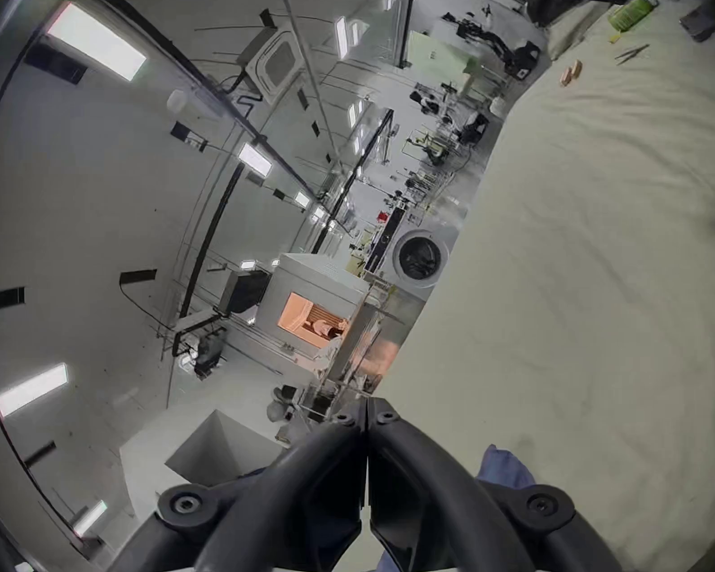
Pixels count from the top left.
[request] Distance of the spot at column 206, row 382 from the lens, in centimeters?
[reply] 527.4 cm
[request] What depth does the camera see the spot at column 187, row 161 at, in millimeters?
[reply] 4367 mm
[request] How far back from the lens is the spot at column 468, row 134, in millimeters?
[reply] 3840 mm
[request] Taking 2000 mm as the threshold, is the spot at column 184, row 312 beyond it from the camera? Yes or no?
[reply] Yes
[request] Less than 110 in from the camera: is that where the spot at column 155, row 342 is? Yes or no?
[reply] No
